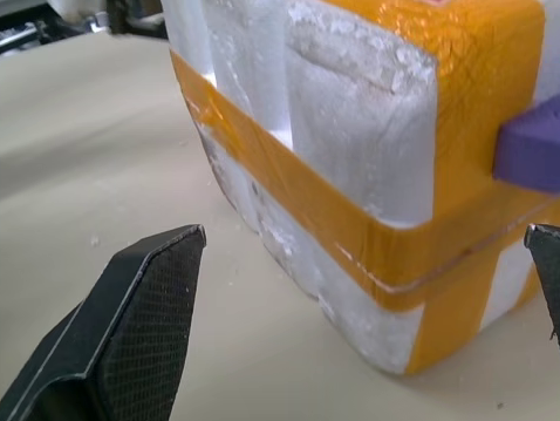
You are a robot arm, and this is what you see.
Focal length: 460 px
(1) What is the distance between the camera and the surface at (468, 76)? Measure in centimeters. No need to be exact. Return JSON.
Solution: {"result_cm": 12}
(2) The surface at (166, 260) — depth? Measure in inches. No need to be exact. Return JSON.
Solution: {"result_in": 3}
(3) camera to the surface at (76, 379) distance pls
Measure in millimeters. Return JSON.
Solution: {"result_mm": 57}
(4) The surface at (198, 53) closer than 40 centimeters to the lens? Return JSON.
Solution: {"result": true}
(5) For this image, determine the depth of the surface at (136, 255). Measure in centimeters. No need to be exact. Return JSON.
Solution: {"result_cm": 8}
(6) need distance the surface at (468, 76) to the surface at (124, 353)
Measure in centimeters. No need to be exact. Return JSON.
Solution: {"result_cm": 11}
